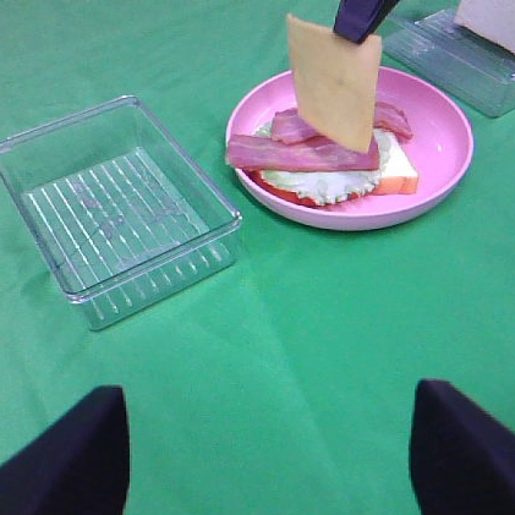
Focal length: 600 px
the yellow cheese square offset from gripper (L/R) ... right by 54 mm
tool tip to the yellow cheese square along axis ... 352 mm
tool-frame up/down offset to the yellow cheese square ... up by 50 mm
